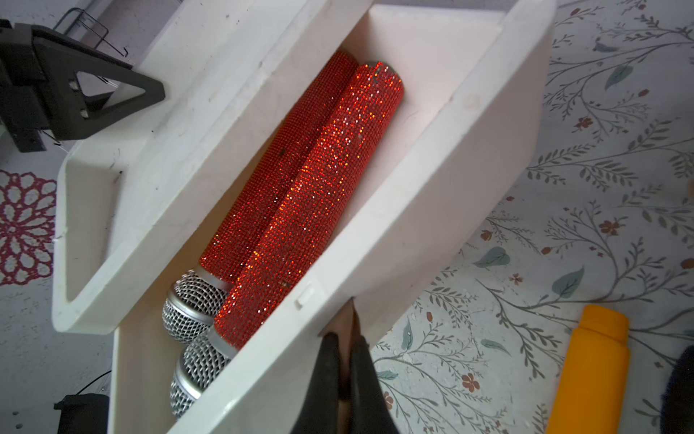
Looking at the spot at pixel (341, 123) and the spot at pixel (605, 216), the camera sits closer to the spot at pixel (341, 123).
Looking at the spot at pixel (471, 147) and the spot at pixel (504, 364), the camera sits closer to the spot at pixel (471, 147).
The spot at pixel (251, 150) appears at a camera distance of 13.6 centimeters.
As the crow flies, the spot at pixel (241, 128) to the spot at pixel (471, 147) is 11.0 centimeters.
The distance from the spot at pixel (104, 283) to the spot at pixel (341, 123) is 15.7 centimeters.
